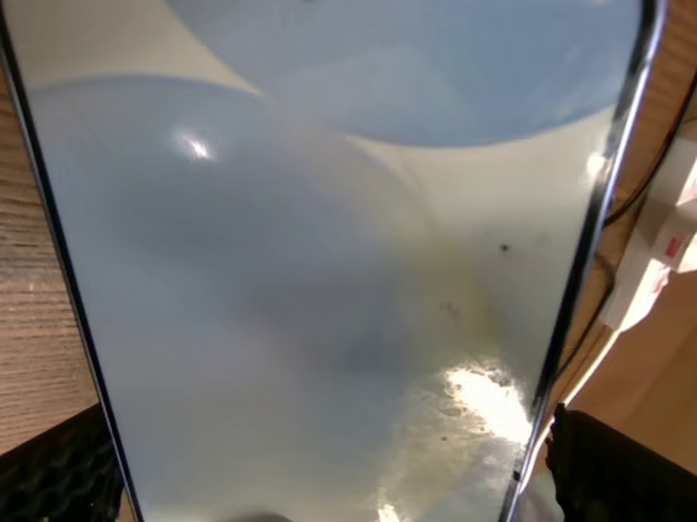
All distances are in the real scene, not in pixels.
Distance (the point at (x=426, y=86), the point at (x=6, y=164)) ... 5.1 inches
the point at (x=421, y=445) z distance from camera ... 3.8 inches
depth to the point at (x=119, y=176) ... 2.8 inches
the point at (x=426, y=86) or the point at (x=6, y=164) in front ... the point at (x=426, y=86)
